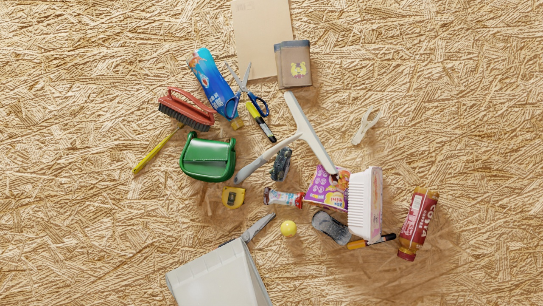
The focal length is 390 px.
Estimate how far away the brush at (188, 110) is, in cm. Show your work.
Opposite edges: (160, 97), (212, 125)
Physical span parallel to the image plane: about 14.6 cm
Apparent span = sqrt((212 - 160)^2 + (125 - 97)^2) = 59 px
Distance from the camera = focal length * physical span / apparent span = 390 * 14.6 / 59 = 96.5 cm
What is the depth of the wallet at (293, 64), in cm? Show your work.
Opposite edges: (290, 40), (294, 88)
Physical span parallel to the image plane: about 11.8 cm
Apparent span = sqrt((294 - 290)^2 + (88 - 40)^2) = 48 px
Distance from the camera = focal length * physical span / apparent span = 390 * 11.8 / 48 = 95.9 cm
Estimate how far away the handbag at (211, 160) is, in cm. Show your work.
Opposite edges: (179, 157), (235, 157)
Physical span parallel to the image plane: about 13.9 cm
Apparent span = 235 - 179 = 56 px
Distance from the camera = focal length * physical span / apparent span = 390 * 13.9 / 56 = 96.8 cm
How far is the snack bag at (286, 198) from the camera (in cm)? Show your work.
Opposite edges: (263, 196), (302, 201)
Physical span parallel to the image plane: about 9.8 cm
Apparent span = sqrt((302 - 263)^2 + (201 - 196)^2) = 39 px
Distance from the camera = focal length * physical span / apparent span = 390 * 9.8 / 39 = 98.0 cm
